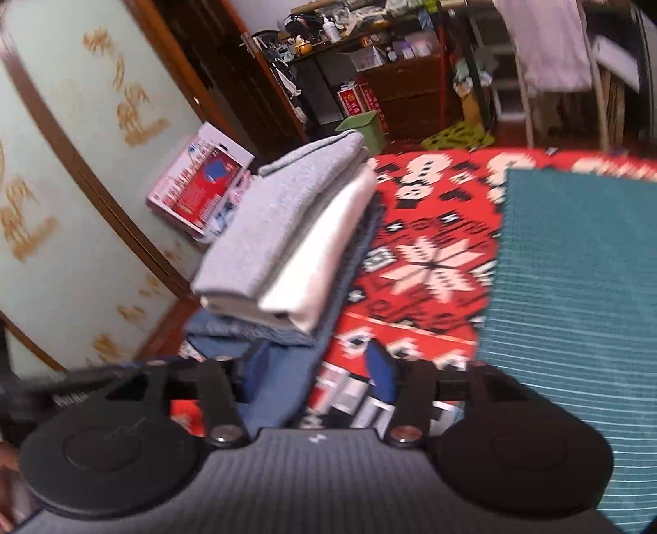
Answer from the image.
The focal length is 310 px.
**Looking at this photo, what's the depth of point (272,109)? [m]**
2.04 m from the camera.

**Which is closest to the camera between point (511,198) and point (190,56)?**
point (511,198)

**Depth reading at point (384,310)? [m]**
Roughly 0.28 m.

**Can you see whether point (325,212) or point (138,293) is farther from the camera?**
Point (138,293), it's more distant.

**Can you tell if point (261,107) is more than 5 m away from the camera? True or false?**
False.

